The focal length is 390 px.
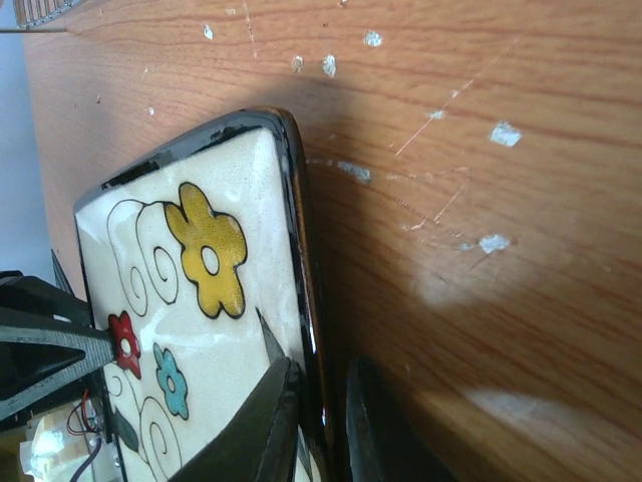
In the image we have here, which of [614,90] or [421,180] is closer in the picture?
[614,90]

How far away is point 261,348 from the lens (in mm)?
117

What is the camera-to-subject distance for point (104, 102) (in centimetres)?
25.2

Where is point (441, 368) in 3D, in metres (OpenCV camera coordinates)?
(0.024, 0.026, 0.078)

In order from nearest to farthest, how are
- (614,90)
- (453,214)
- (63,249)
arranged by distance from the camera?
(614,90) → (453,214) → (63,249)

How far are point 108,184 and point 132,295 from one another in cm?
5.6

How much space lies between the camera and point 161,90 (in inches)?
6.77

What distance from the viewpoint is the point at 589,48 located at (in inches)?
2.03

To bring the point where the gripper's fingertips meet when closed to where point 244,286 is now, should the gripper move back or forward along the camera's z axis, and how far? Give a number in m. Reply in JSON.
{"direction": "forward", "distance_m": 0.023}

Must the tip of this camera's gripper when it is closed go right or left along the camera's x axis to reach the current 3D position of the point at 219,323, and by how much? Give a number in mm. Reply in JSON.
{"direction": "left", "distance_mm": 37}

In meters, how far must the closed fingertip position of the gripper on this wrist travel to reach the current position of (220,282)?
0.053

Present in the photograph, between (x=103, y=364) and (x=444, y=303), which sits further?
(x=103, y=364)

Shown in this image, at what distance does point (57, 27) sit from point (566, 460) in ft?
1.455

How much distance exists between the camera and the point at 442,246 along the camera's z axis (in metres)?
0.074

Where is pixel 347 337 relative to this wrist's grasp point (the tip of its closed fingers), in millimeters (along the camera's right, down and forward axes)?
(5, -8, 4)

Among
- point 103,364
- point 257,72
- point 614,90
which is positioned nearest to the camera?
point 614,90

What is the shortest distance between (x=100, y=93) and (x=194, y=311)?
7.48 inches

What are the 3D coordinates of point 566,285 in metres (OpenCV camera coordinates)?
(0.037, 0.007, 0.058)

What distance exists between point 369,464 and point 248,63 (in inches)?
4.20

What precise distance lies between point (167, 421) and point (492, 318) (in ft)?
0.594

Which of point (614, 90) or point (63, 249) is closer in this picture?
point (614, 90)

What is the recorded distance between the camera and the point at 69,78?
0.332 m

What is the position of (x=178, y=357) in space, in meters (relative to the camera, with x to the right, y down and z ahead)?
(-0.062, 0.052, 0.171)

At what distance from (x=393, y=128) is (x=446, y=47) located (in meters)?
0.017

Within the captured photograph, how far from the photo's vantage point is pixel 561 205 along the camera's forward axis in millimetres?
57

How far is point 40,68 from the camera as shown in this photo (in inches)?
18.38

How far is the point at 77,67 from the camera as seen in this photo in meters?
0.300
